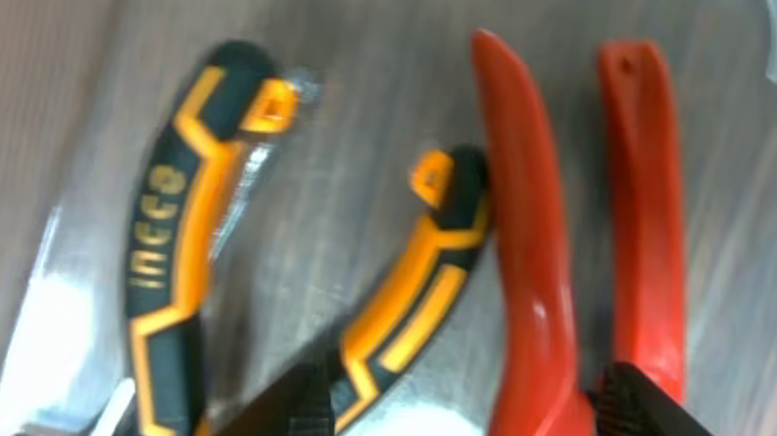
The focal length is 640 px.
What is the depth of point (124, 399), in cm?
15.8
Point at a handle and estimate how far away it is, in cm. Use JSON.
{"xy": [388, 333], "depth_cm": 13.4}
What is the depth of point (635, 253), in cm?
13.6
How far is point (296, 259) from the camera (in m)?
0.15
